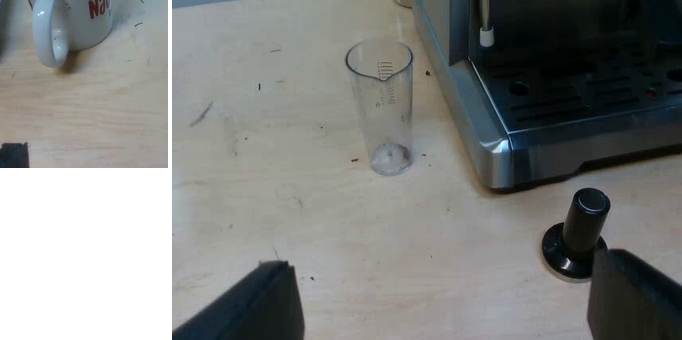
- Compute the depth of the spot at pixel x=137, y=115 in camera coordinates. In centimeters, please. Leave out the unit.
= 31.2
- please estimate depth for the spot at pixel x=128, y=110
In centimeters, please. Leave out the unit.
= 31.7
- Depth to the spot at pixel x=55, y=74, please. In centimeters, please. Leave out the unit.
= 35.2
- Tell me how far into the scene the spot at pixel x=77, y=132 sits, measured from the camera. In centimeters, please. Leave out the unit.
= 31.1
- Say how far the spot at pixel x=76, y=0 is from the spot at pixel x=37, y=161. In centimeters, please. Leave out the unit.
= 14.3
- Tell me how far into the scene the spot at pixel x=76, y=0 sits, measured from the camera. In centimeters, please. Leave out the unit.
= 30.9
- How far off is the spot at pixel x=95, y=155 from whoever took this picture in centimeters? Leave out the unit.
= 29.6
